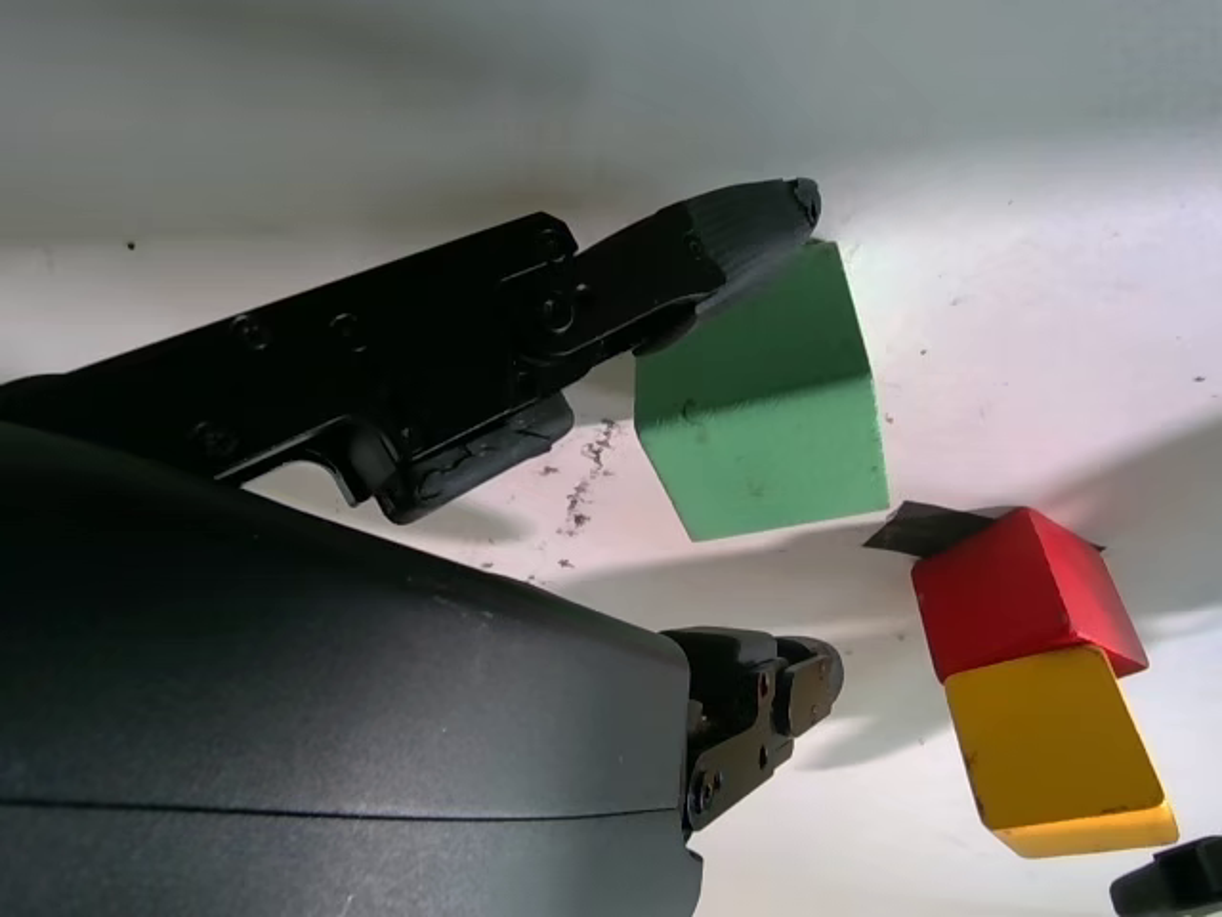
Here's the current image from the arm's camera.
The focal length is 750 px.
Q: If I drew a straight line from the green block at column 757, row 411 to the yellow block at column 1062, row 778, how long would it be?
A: 5.9 inches
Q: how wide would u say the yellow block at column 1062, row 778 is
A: 1.8 inches
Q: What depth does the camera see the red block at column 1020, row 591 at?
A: 9.3 inches
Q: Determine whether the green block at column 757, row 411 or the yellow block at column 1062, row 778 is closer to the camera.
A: The green block
